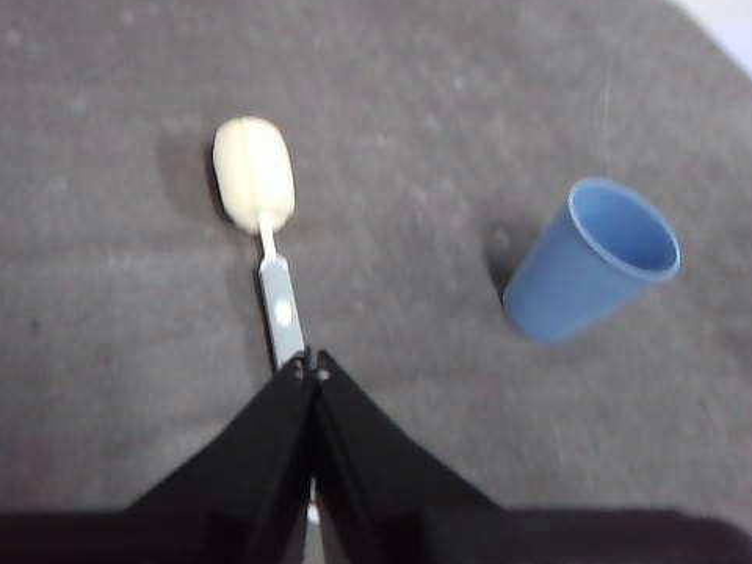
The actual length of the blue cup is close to 122 mm.
